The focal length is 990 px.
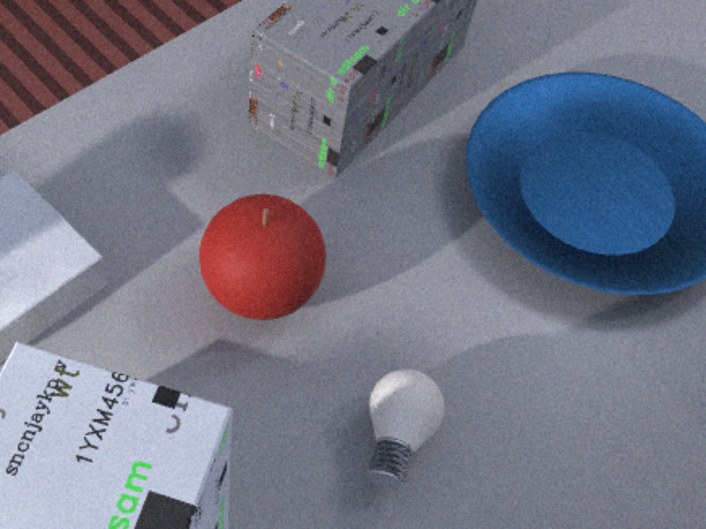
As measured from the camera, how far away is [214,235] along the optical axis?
0.46 meters

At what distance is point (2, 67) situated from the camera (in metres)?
1.65

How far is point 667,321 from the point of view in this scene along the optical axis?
0.52 meters

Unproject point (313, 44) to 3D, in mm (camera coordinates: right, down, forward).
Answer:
(-20, -110, 491)

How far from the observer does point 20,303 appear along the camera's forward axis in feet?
1.47

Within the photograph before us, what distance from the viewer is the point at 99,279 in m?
0.48

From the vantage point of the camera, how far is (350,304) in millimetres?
499

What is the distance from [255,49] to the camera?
50.2 centimetres

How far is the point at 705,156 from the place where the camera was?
0.56 m

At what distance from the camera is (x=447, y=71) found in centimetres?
59.3

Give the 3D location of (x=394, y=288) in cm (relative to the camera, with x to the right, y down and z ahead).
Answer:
(2.0, 1.2, 50.7)

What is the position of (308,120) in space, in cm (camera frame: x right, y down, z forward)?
(-2.4, -7.6, 51.7)
